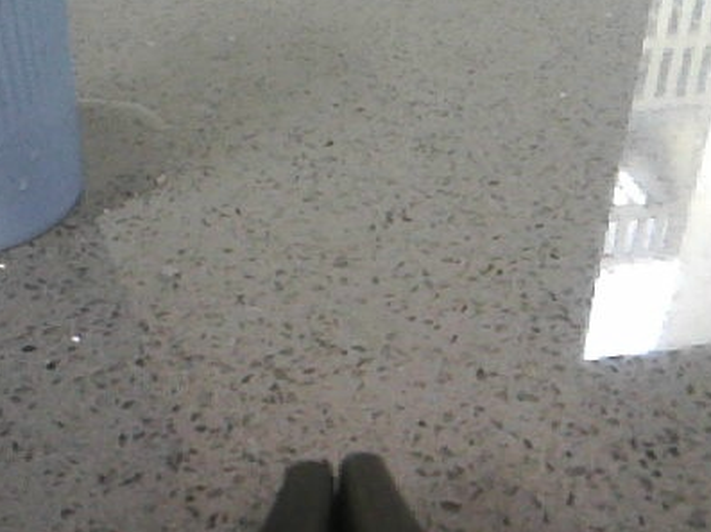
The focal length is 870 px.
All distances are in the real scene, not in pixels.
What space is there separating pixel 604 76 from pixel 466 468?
0.614ft

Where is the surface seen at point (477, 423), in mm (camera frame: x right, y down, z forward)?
(24, 31, 174)

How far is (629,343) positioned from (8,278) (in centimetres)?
14.8

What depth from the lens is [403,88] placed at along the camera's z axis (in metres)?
0.302

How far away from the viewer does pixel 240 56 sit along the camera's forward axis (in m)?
0.327

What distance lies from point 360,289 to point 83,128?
0.405 ft

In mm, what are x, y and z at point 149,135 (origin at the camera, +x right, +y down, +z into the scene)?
(-65, -41, 276)

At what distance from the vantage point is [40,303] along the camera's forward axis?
20.7cm

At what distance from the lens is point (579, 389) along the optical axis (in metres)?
0.181

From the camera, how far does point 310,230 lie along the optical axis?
231 millimetres

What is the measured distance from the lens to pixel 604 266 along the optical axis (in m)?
0.217

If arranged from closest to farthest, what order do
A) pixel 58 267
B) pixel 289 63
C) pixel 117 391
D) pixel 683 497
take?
1. pixel 683 497
2. pixel 117 391
3. pixel 58 267
4. pixel 289 63

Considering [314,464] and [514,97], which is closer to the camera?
[314,464]

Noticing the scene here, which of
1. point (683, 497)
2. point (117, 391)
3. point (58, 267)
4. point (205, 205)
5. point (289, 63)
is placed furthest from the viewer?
point (289, 63)

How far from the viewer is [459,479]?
0.162 meters

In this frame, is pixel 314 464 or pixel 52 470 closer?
pixel 314 464

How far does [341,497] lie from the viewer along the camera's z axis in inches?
3.95

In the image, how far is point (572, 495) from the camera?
159mm

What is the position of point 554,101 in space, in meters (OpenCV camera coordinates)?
(0.065, -0.054, 0.291)

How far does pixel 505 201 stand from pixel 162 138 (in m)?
0.109

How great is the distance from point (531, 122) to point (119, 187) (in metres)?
0.128

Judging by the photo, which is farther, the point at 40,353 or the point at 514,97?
the point at 514,97

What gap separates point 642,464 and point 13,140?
0.157 metres
